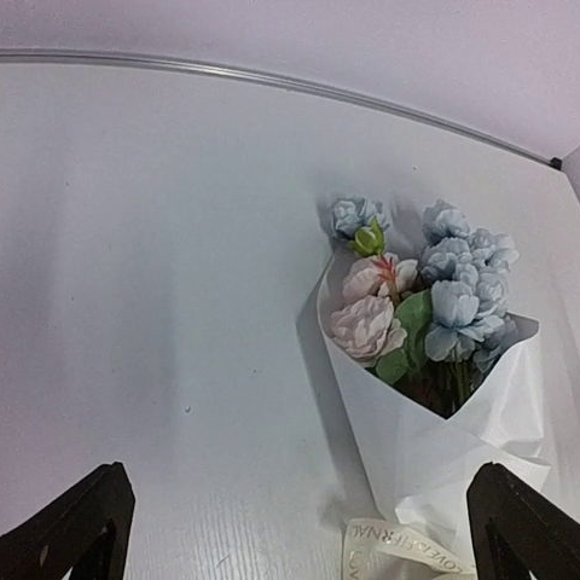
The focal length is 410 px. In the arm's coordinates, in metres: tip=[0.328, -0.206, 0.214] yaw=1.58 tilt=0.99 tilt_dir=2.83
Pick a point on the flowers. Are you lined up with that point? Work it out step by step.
Flowers: pixel (454, 290)
Spot straight below the gripper: (181, 475)
Offset right in the image ~ 0.178 m
Offset up in the image ~ 0.136 m
Image right, in the arm's axes = (cos(yaw), sin(yaw)) = (cos(1.58), sin(1.58)) = (-0.009, 1.000)
Image up, in the arm's axes = (-sin(yaw), cos(yaw)) = (-1.000, -0.009)
Move = offset right * image right + offset up * image up = 0.178 * (-0.009, 1.000) + 0.136 * (-1.000, -0.009) = (-0.138, 0.177) m
Goal = tip + move = (0.328, -0.206) + (-0.138, 0.177) = (0.190, -0.029) m
Length of the move = sqrt((-0.138)**2 + 0.177**2) = 0.224 m
Lined up (within 0.02 m)? 0.224 >= 0.02, so no
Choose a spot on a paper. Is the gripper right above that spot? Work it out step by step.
Paper: pixel (448, 447)
Spot straight below the gripper: (181, 475)
Offset right in the image ~ 0.162 m
Offset up in the image ~ 0.018 m
Image right, in the arm's axes = (cos(yaw), sin(yaw)) = (cos(1.58), sin(1.58)) = (-0.009, 1.000)
Image up, in the arm's axes = (-sin(yaw), cos(yaw)) = (-1.000, -0.009)
Move = offset right * image right + offset up * image up = 0.162 * (-0.009, 1.000) + 0.018 * (-1.000, -0.009) = (-0.019, 0.162) m
Goal = tip + move = (0.328, -0.206) + (-0.019, 0.162) = (0.309, -0.044) m
Length of the move = sqrt((-0.019)**2 + 0.162**2) = 0.163 m
Lined up (within 0.02 m)? 0.163 >= 0.02, so no
